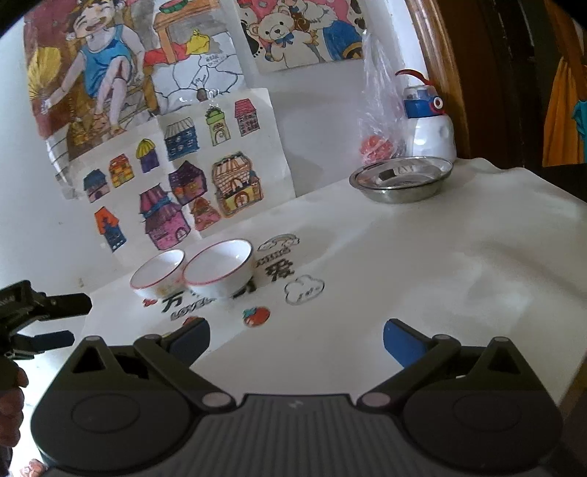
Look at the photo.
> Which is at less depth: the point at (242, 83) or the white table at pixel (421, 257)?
The white table at pixel (421, 257) is nearer.
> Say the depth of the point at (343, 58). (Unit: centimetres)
Estimated at 42.7 cm.
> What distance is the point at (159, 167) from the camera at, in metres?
Its depth is about 0.393 m.
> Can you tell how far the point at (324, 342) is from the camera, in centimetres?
The camera is 20.6 cm from the point at (324, 342).
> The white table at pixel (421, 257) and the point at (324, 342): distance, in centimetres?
My estimate is 13.5 cm.
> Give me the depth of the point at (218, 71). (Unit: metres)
About 0.365 m.
